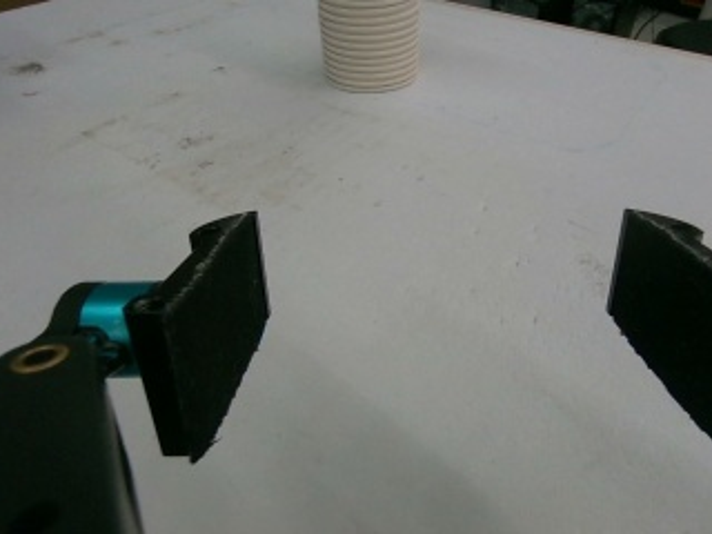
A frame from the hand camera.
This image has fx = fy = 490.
Please tell me the depth of the point at <706, 368> as seen from the camera. Report lengths in inches.
Roughly 3.1 inches

How far into the scene is the point at <537, 232>, counting from the camera? Report lengths in inches.
Roughly 9.0 inches

depth of the point at <299, 479>
Report lengths in inches.
Roughly 6.1 inches

